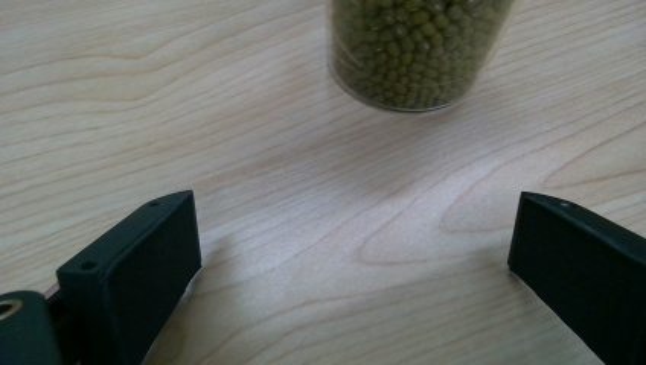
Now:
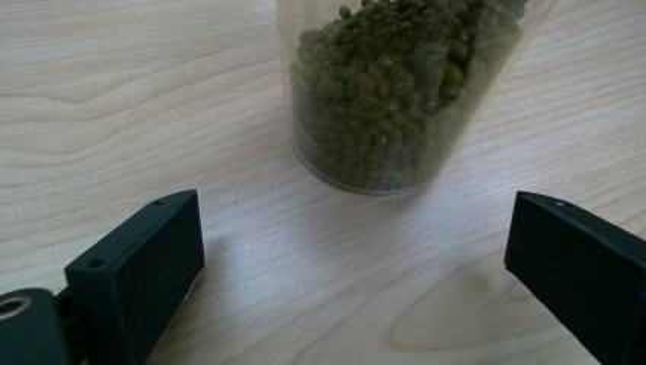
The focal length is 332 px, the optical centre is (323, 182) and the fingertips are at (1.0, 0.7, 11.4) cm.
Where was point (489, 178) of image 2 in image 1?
[518, 93]
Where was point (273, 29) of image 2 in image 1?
out of view
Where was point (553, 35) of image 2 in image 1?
out of view
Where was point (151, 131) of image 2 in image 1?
[205, 76]
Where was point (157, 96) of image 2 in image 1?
[206, 47]
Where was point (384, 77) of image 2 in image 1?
out of view
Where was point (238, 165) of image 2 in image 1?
[288, 97]
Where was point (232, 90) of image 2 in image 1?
[272, 37]
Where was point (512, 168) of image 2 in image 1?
[538, 83]
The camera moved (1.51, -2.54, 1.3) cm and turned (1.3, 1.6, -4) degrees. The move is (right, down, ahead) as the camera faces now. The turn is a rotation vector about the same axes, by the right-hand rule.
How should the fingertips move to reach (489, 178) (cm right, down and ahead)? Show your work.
In image 1: (518, 93)
Lens distortion: small
Corrected for the turn = (518, 93) rotated by (-1.3, -1.6, 4) degrees = (510, 116)
Parallax in y = 116 − 178 = -62 px
Pixels from centre = 116 − 182 = -66 px
Depth = (focal length × move down − pixels from centre × move ahead) / parallax = (332 × (-2.54) − (-66) × 1.3) / (-62) = (-843.28 − (-85.8)) / (-62) = -757.48 / (-62) = 12.2 cm
Right of the camera = (x − centre x) × depth / focal length = (489 − 323) × 12.2 / 332 = 6.1 cm
Down from the camera = (y − centre y) × depth / focal length = (178 − 182) × 12.2 / 332 = -0.1 cm
Offset = (right, down, depth) − fingertips = (6.1, -0.1, 12.2) − (1.0, 0.7, 11.4) = (5.1, -0.8, 0.8) cm
Between the fingers? no
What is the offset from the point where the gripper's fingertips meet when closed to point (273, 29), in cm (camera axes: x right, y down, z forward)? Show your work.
In image 1: out of view, so can't triangulate
Depth ≈ 15.7 cm
Right of the camera = (x − centre x) × depth / focal length = (273 − 323) × 15.7 / 332 = -2.4 cm
Down from the camera = (y − centre y) × depth / focal length = (29 − 182) × 15.7 / 332 = -7.2 cm
Offset = (right, down, depth) − fingertips = (-2.4, -7.2, 15.7) − (1.0, 0.7, 11.4) = (-3.4, -7.9, 4.3) cm
Between the fingers? no
